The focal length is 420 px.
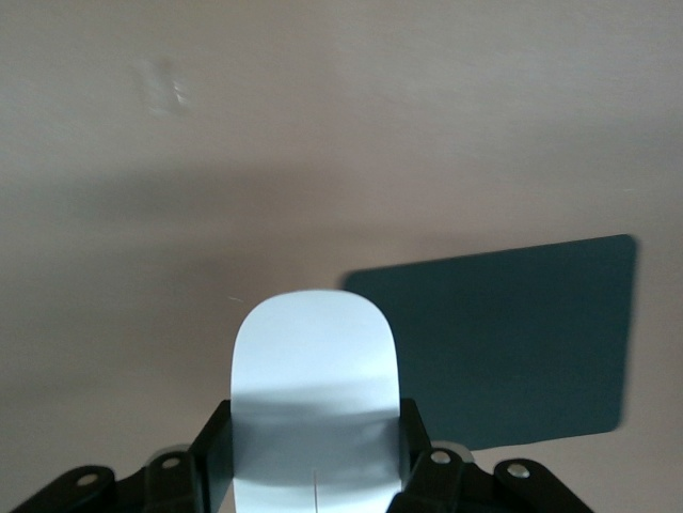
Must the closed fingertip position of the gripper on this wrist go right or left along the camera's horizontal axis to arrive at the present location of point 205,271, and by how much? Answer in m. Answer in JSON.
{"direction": "left", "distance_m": 0.083}

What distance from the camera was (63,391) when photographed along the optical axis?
30.1 centimetres

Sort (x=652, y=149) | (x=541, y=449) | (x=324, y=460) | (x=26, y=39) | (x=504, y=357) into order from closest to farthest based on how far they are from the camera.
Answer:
(x=324, y=460), (x=26, y=39), (x=652, y=149), (x=504, y=357), (x=541, y=449)

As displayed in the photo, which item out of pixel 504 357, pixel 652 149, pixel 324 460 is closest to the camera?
pixel 324 460

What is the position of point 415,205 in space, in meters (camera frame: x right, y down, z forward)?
(0.046, -0.036, 0.267)

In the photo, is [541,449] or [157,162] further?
[541,449]

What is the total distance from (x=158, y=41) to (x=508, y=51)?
0.20 metres

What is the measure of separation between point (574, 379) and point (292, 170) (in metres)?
0.26

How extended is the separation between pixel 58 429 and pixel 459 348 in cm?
30.8

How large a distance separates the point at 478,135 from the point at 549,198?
2.52 inches

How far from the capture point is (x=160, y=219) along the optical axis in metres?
0.26

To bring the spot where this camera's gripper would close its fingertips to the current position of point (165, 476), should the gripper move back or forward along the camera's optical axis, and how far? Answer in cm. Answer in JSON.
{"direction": "back", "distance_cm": 5.7}

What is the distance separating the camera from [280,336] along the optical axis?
0.15 meters

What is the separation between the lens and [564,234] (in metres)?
0.28

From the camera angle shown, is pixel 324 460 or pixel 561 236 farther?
pixel 561 236

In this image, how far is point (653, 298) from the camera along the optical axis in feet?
0.96

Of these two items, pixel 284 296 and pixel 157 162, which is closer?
pixel 284 296

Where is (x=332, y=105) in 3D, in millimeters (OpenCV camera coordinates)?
(-7, -93, 246)

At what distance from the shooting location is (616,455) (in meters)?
0.34

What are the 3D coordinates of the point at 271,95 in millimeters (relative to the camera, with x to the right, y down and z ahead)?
(-43, -98, 244)

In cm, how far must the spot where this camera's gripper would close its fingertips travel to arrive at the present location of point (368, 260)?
13.2

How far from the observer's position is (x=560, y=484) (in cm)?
10.0

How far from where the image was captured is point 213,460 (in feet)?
0.41

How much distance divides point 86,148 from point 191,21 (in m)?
0.10

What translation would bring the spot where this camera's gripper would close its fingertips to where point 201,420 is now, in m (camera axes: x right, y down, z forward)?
(-0.099, 0.059, 0.149)

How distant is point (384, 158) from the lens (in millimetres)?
257

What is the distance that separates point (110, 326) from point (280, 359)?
19.3 cm
